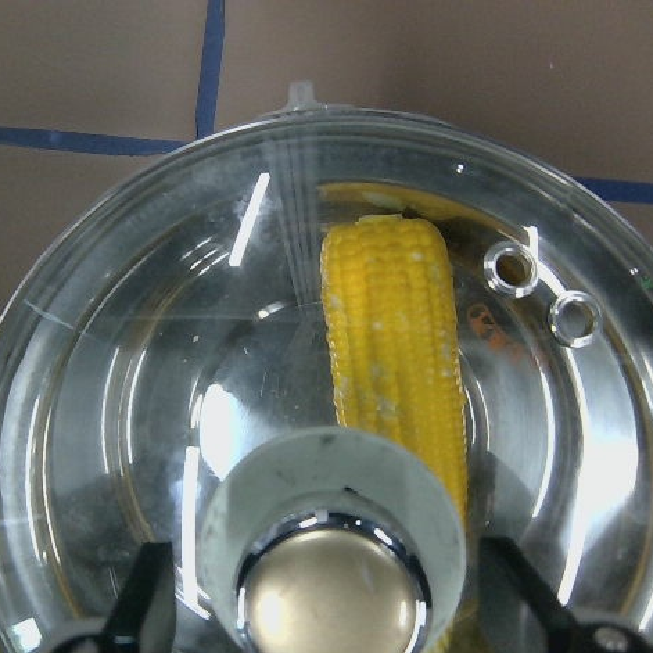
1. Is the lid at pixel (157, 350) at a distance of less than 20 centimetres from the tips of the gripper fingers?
Yes.
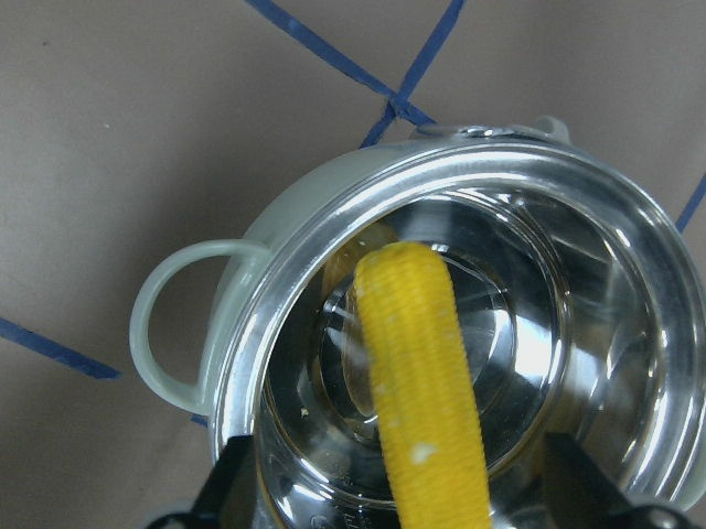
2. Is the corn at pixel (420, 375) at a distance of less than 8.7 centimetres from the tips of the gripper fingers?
Yes.
